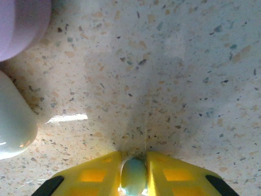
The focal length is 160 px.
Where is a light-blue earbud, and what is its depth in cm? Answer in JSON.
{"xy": [133, 172], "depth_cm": 8.3}
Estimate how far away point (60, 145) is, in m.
0.089
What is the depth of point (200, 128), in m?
0.081
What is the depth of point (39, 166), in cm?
9.9
